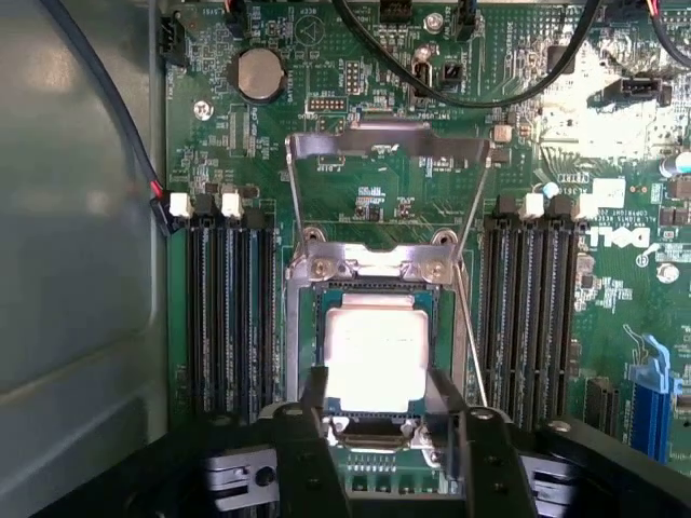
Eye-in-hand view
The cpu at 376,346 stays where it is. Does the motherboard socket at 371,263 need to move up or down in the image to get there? down
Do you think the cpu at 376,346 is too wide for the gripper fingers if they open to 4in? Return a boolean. false
